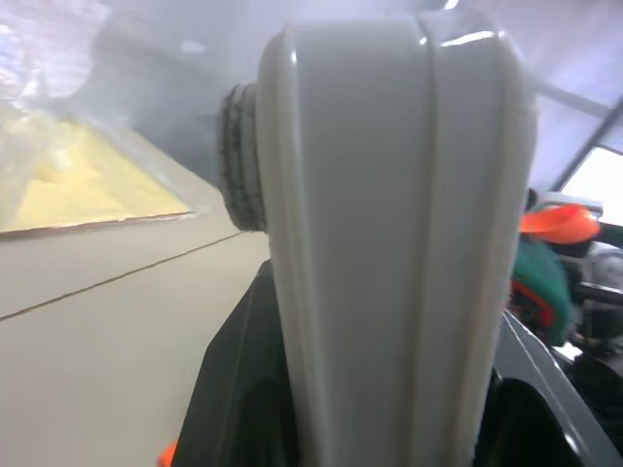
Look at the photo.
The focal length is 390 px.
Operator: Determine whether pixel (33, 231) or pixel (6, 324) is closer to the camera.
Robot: Pixel (6, 324)
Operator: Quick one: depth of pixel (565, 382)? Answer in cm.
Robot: About 6.4 cm
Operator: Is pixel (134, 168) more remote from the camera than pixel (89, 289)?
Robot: Yes
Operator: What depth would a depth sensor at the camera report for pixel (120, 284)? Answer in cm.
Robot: About 37.4 cm
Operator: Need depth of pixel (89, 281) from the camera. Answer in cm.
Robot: About 35.7 cm
